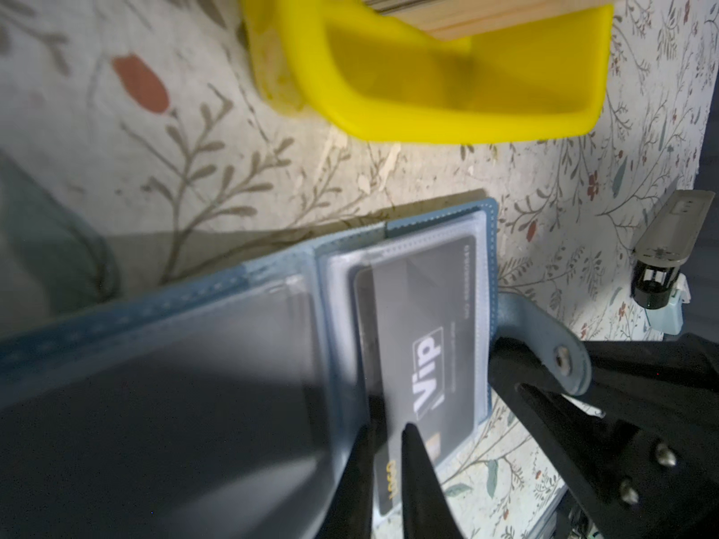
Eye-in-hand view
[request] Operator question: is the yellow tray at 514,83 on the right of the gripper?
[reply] yes
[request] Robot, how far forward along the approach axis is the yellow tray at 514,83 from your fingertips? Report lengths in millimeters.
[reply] About 48mm.
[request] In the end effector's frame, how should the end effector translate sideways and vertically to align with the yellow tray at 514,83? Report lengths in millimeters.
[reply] Right 41mm, up 94mm.
